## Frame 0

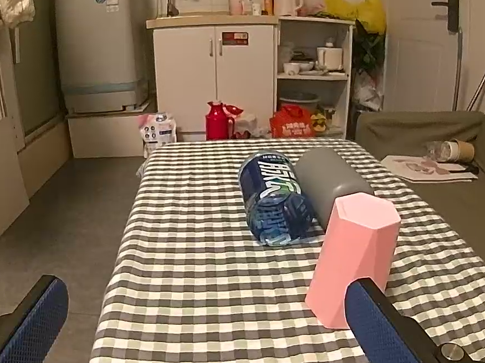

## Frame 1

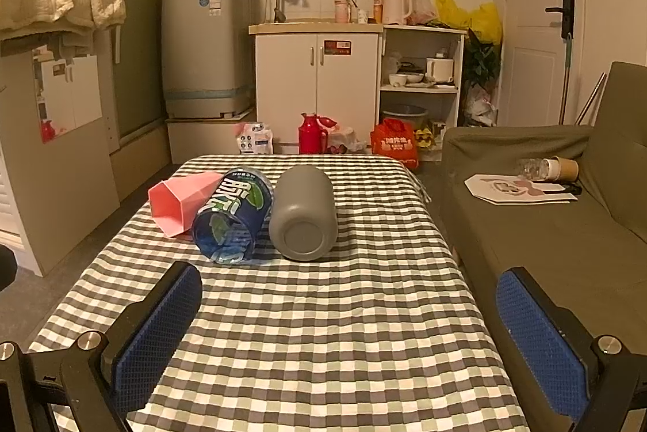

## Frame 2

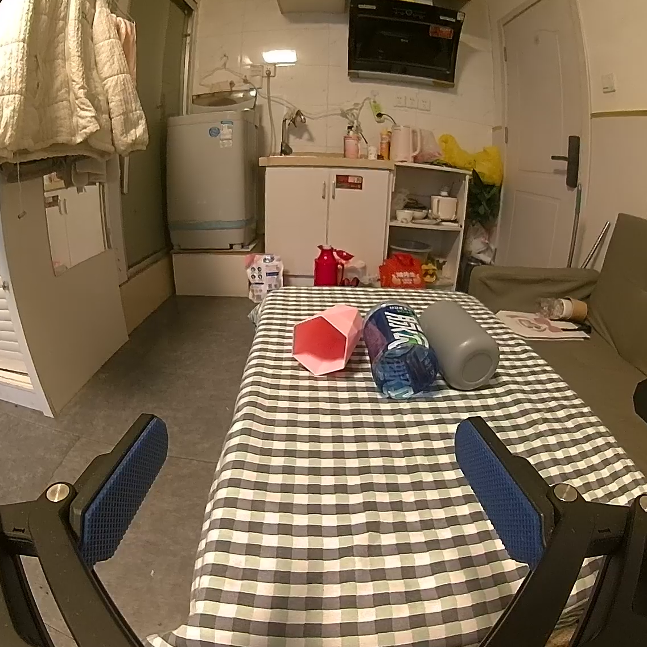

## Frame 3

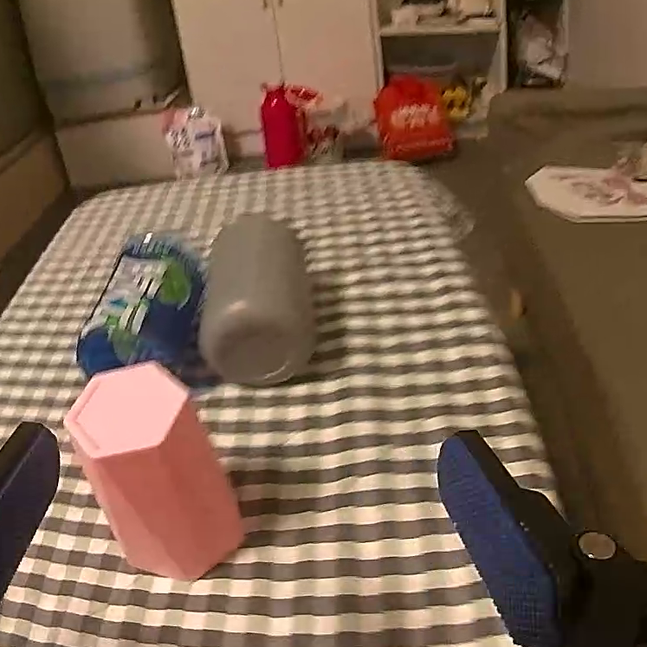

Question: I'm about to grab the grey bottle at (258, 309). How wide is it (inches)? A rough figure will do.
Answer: Probably around 3 in.

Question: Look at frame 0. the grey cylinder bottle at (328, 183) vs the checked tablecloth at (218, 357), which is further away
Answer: That's the grey cylinder bottle.

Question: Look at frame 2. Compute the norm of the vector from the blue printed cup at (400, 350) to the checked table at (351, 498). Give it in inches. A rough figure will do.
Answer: Looks like 6 in.

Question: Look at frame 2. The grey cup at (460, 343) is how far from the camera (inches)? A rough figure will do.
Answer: Its depth is about 13 in.

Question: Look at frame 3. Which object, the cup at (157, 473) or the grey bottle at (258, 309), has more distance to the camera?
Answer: The grey bottle, by depth.

